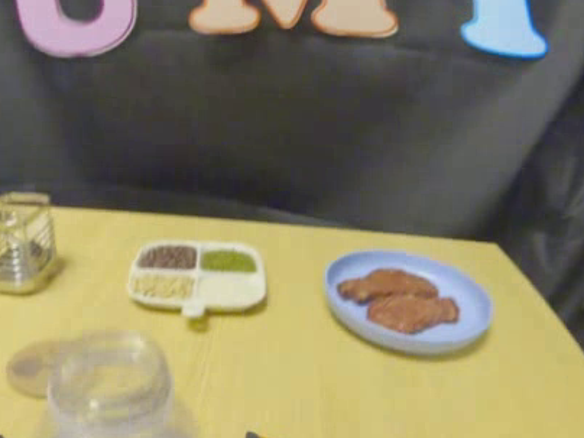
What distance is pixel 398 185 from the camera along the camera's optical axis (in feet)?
2.668

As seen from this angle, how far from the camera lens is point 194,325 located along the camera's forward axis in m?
0.460

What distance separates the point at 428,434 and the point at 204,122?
0.668m

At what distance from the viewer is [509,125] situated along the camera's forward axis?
29.68 inches

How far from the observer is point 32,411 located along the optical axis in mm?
312

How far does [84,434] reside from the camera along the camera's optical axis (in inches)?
4.66

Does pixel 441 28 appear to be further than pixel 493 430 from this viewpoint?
Yes

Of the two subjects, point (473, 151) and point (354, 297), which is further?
point (473, 151)

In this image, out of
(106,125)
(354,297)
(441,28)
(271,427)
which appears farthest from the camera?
(106,125)

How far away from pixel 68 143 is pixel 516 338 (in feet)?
2.781

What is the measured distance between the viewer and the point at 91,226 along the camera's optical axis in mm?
681

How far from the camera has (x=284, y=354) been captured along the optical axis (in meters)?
0.430

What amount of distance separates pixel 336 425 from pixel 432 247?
16.72 inches

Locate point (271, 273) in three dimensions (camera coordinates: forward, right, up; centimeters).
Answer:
(57.7, -2.4, -7.6)

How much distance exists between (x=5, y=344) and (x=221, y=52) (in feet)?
2.050

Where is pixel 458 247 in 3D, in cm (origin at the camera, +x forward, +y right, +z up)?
(72.2, 26.9, -4.4)

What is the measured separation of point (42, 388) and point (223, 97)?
62.1 cm

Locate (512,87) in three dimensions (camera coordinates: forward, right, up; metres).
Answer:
(0.734, 0.401, 0.261)

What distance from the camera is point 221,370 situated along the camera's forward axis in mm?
400

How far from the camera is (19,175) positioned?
0.881m

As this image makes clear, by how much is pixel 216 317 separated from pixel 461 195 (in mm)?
520

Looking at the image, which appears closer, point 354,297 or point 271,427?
point 271,427

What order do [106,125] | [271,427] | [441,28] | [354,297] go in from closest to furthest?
[271,427] < [354,297] < [441,28] < [106,125]
